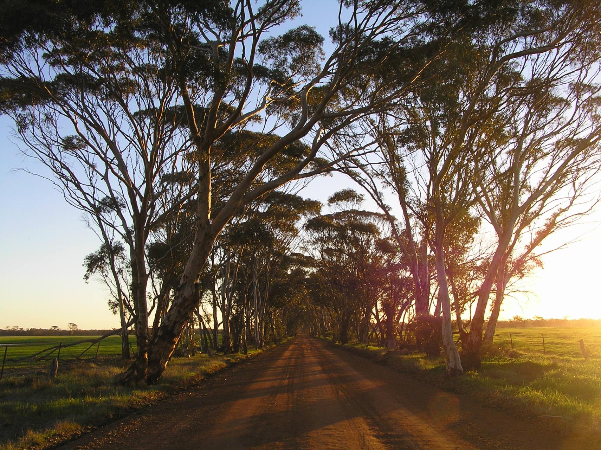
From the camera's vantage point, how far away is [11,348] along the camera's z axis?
189 feet

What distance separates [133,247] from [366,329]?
2881 centimetres

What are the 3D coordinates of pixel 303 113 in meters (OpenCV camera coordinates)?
(0.09, -3.25, 13.37)

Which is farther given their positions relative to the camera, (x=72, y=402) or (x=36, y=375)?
(x=36, y=375)

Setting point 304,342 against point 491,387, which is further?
point 304,342

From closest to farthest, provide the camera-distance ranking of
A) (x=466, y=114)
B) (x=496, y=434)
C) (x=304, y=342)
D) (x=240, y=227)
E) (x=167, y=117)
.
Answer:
1. (x=496, y=434)
2. (x=466, y=114)
3. (x=167, y=117)
4. (x=240, y=227)
5. (x=304, y=342)

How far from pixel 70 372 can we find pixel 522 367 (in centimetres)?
1480

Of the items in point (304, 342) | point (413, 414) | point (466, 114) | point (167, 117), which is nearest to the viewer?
point (413, 414)

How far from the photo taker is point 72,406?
8781 millimetres

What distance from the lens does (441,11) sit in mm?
13500

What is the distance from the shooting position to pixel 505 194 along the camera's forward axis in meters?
17.6

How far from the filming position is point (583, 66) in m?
15.0

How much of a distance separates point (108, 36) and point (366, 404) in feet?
39.4

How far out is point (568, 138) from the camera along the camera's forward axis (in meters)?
17.2

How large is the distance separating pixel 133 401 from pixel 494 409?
7.46m

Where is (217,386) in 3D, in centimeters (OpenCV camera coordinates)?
(-245, 474, 1347)

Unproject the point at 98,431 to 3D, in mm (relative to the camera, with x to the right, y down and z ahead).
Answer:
(-3264, 3344, 7402)

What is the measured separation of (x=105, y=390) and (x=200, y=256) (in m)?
4.16

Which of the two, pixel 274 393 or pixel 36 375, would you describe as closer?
pixel 274 393

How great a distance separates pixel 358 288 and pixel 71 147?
2509cm

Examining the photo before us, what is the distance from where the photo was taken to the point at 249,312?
46.0 meters

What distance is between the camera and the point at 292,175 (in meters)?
14.1

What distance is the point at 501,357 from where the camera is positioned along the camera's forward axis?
20.6 metres
